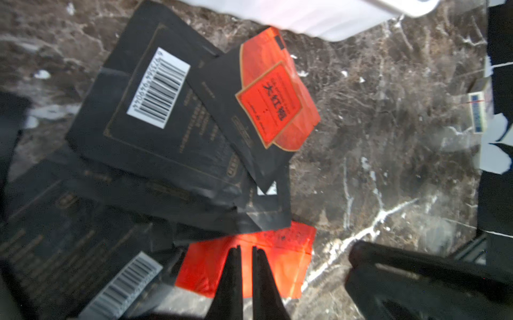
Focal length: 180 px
longest dimension the barcode located at (154, 100)
Use mm.
33
depth from camera for the barcode located at (154, 100)
Use mm.
84
What's the distance to the red bag located at (287, 243) from the camera position? Use mm.
135
What's the straight distance from the red bag located at (287, 243) over to the barcode located at (154, 100)? Use mm.
124
